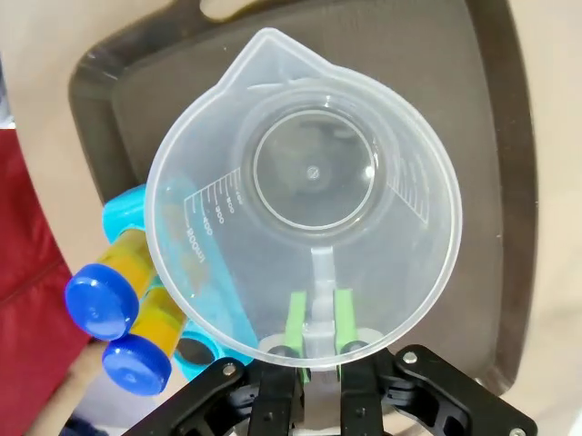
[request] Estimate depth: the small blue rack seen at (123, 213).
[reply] Estimated at 164 millimetres.
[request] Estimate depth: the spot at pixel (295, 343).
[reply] Estimated at 102 millimetres.
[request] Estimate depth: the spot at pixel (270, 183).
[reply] Estimated at 195 millimetres.
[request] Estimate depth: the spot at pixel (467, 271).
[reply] Estimated at 233 millimetres.
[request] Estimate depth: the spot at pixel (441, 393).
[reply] Estimated at 80 millimetres.
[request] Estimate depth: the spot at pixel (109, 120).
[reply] Estimated at 194 millimetres.
